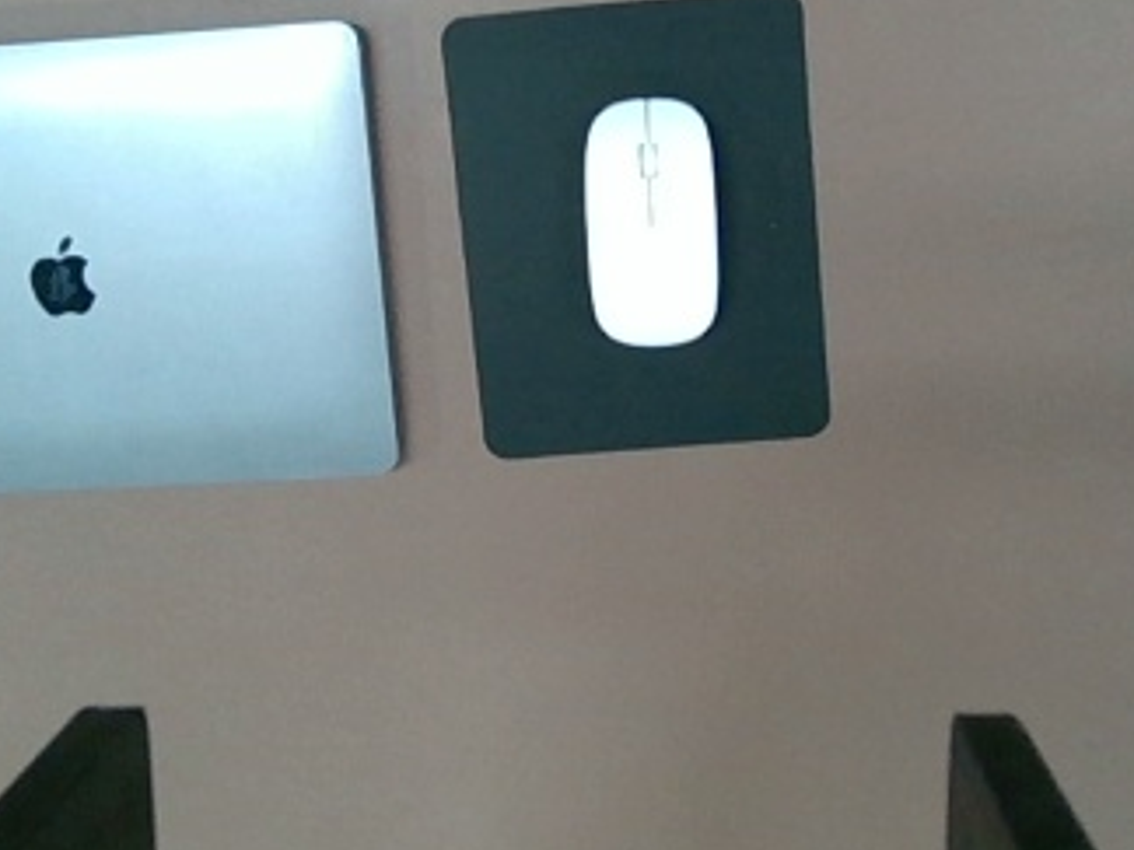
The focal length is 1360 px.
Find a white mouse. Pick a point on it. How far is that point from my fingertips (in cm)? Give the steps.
Where the fingertips would meet: at (549, 782), depth ~ 16.4 cm
White mouse: at (649, 159), depth ~ 61.9 cm
Ahead = object depth - fingertip depth = 61.9 - 16.4 = 45.5 cm
Right of the fingertips ~ 1.7 cm
Down from the fingertips ~ -11.3 cm
Distance = sqrt(ahead**2 + right**2 + down**2) = sqrt(45.5**2 + 1.7**2 + (-11.3)**2) = 46.9 cm
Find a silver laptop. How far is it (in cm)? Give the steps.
Pixel: (75, 264)
Edge pixels: (41, 46), (73, 489)
Size in the image = sqrt((73 - 41)**2 + (489 - 46)**2) = 444 px
Real size ~ 21.0 cm
Distance = focal length * real size / size in the image = 1360 * 21.0 / 444 = 64.3 cm
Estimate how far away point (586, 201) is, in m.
0.625
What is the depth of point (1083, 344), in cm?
63.2
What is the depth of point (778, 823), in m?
0.674
